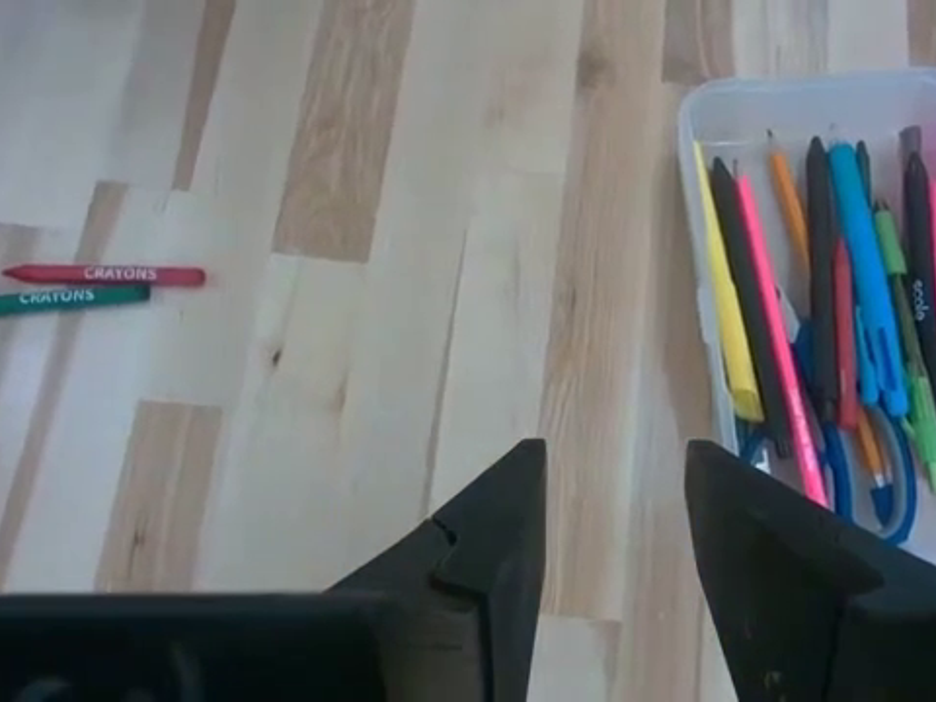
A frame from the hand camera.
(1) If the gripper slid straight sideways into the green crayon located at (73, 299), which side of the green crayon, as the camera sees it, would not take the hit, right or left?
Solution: Left
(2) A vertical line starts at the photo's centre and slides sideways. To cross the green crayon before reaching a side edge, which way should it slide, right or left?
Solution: Left
